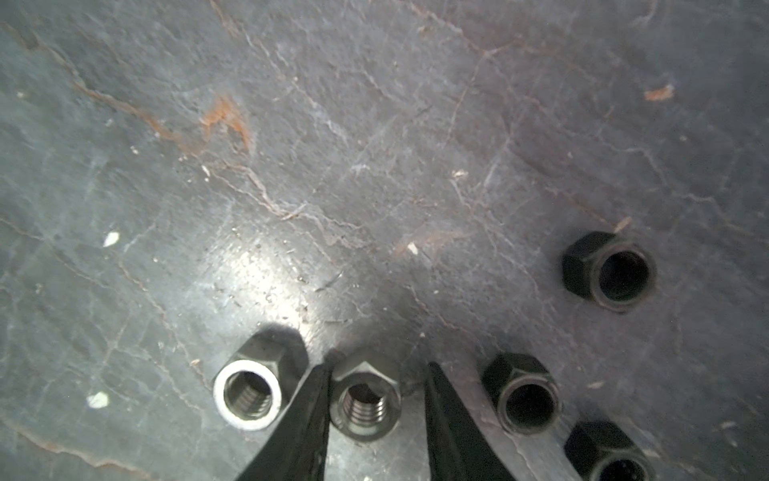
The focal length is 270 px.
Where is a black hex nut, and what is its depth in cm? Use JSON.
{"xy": [516, 379], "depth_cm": 8.4}
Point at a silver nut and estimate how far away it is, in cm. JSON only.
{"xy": [257, 364], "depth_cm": 8.6}
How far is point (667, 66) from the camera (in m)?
0.09
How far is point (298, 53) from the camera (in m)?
0.09
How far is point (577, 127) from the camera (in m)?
0.09
